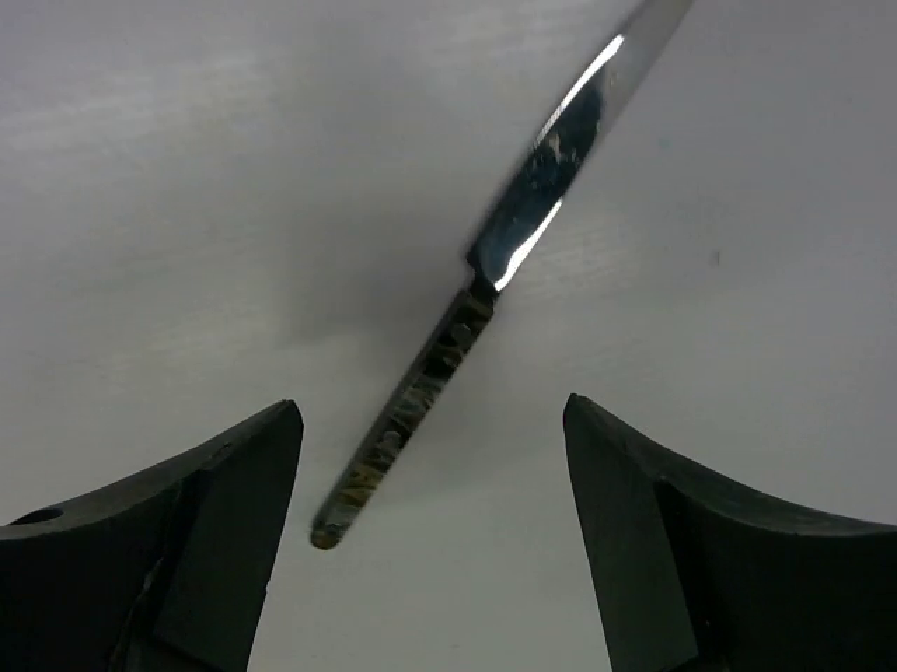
distance left right from fingers to the silver knife at (593, 104)? Use a full sentence.
The lateral move that lines the hand up with the silver knife at (593, 104) is 1.9 in right.
Looking at the gripper, is the mottled handle at (466, 318) off to its left or its right? Use a full sentence.
To line up with the mottled handle at (466, 318), the gripper must shift right.
Is the mottled handle at (466, 318) still farther away than 0.8 in along the line the tool tip is pointing?
yep
